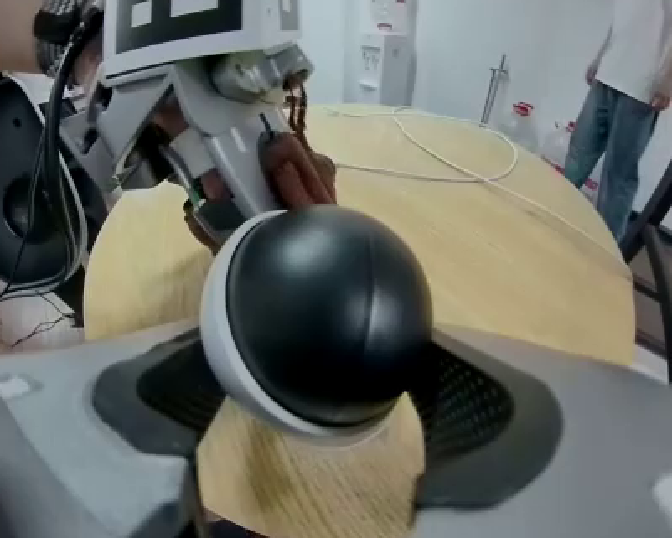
The surface at 232,191 lies at a distance from the surface at 495,269 of about 19 centimetres.
The depth of the surface at 470,324 is 16 centimetres.
In terms of distance to the camera, between the surface at 374,82 and the surface at 315,319 the larger belongs to the surface at 374,82.
Given the surface at 223,76 and the surface at 449,200, the farther one from the lens is the surface at 449,200.
In the comparison between the surface at 232,191 and the surface at 495,269, the closer to the camera is the surface at 232,191.
